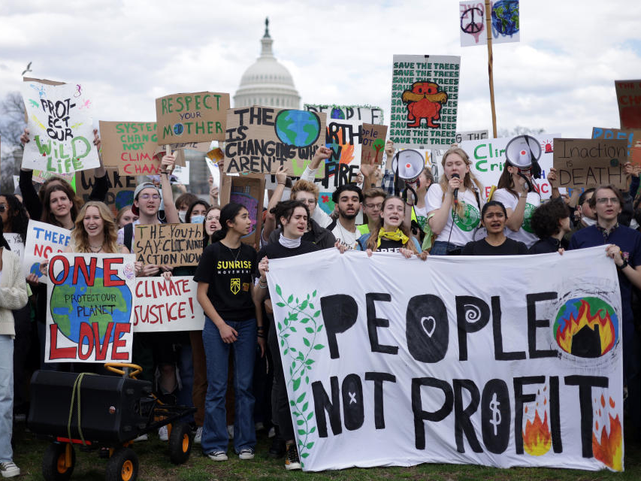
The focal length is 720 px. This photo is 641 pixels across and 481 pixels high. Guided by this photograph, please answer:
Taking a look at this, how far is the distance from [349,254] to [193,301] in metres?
1.56

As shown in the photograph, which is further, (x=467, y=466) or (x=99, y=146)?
(x=99, y=146)

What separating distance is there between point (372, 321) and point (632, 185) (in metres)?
3.83

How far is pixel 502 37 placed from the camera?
32.5 ft

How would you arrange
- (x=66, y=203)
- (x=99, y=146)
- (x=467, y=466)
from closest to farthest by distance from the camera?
(x=467, y=466)
(x=66, y=203)
(x=99, y=146)

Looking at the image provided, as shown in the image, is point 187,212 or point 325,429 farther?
point 187,212

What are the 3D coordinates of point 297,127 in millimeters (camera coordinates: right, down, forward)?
(-260, -1260, 8012)

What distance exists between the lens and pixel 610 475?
563cm

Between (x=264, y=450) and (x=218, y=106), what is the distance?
3877 millimetres

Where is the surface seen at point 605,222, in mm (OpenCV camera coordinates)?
(2458, -159, 6252)

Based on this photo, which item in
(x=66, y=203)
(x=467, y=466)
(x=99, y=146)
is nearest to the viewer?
(x=467, y=466)

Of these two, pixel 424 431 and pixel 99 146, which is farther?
pixel 99 146

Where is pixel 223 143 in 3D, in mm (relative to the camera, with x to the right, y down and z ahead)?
(-1090, -1085, 8069)

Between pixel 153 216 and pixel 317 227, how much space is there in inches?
72.3

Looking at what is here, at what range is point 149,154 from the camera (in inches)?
335

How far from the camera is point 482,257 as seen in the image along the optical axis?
6.09 meters

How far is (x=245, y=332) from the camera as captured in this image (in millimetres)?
6244

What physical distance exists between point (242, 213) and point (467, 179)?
222 cm

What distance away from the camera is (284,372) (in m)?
5.89

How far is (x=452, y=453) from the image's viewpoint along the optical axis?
5854 millimetres

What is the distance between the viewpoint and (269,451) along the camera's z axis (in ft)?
20.7

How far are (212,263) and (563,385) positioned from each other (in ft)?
10.1

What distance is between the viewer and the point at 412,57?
30.5 ft
